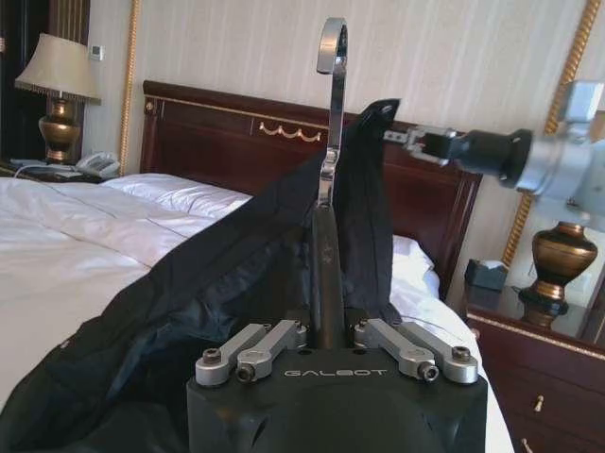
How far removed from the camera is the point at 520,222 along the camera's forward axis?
165.8 cm

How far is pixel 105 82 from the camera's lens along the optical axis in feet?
7.943

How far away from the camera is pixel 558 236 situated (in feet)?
4.573

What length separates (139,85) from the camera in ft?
7.628

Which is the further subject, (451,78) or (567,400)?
(451,78)

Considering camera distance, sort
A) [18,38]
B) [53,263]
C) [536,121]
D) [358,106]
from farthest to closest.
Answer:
1. [18,38]
2. [358,106]
3. [536,121]
4. [53,263]

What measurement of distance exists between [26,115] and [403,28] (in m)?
3.125

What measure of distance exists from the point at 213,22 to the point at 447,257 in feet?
5.882

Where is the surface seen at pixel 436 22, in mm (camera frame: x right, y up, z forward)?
(600, 956, 1684)

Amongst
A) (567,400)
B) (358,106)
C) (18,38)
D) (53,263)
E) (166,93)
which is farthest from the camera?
(18,38)

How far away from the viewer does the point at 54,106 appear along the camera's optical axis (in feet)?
7.427

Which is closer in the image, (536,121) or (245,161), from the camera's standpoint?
(536,121)

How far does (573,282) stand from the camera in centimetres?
158.2

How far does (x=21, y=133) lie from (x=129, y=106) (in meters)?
1.479

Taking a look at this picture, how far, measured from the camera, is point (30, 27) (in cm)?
265.5

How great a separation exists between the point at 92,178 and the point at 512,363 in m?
2.208

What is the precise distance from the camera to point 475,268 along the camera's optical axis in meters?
1.538

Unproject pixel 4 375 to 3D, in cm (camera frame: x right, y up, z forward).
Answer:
(-44.8, -21.5, 55.1)

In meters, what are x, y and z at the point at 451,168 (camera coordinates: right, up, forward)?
(0.668, 0.288, 1.690)

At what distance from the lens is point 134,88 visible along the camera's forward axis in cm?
233.9

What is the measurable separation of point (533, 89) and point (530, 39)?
0.208 m

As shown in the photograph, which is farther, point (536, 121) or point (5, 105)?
point (5, 105)

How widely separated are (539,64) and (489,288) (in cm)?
97.5
